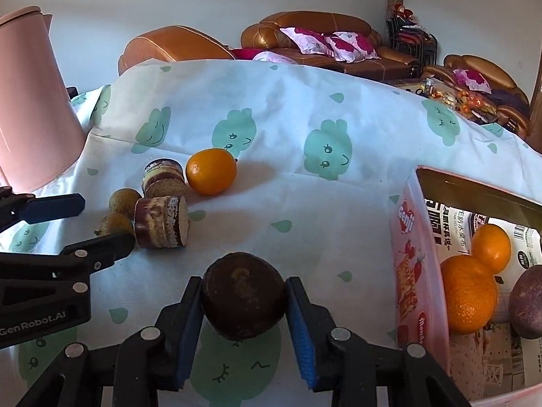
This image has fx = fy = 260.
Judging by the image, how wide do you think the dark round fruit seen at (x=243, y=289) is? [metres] 0.036 metres
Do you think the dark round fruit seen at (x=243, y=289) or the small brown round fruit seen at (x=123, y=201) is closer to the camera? The dark round fruit
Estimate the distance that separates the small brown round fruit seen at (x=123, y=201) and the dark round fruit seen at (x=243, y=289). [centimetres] 11.9 centimetres
